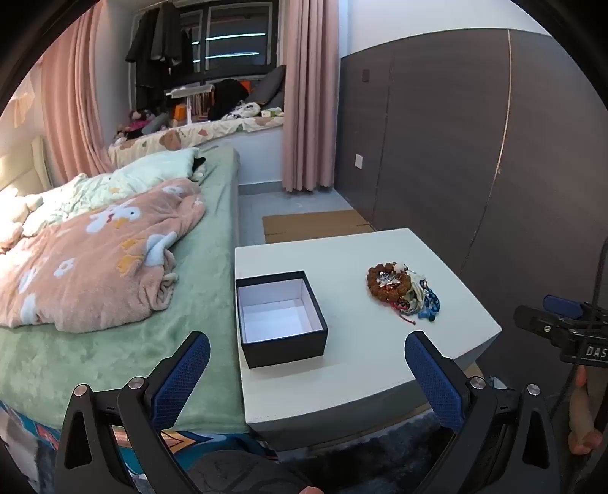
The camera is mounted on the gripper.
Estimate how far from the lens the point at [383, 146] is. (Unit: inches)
~45.4 in

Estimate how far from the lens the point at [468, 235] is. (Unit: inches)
~28.2 in

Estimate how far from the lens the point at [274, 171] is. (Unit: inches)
~71.6 in

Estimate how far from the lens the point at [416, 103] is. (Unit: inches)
~31.3 in

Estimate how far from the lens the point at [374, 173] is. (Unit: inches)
~51.6 in

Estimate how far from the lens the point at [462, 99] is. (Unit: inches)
~21.8 in

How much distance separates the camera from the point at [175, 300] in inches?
~14.5 in

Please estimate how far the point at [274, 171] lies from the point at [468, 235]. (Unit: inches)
~61.1 in

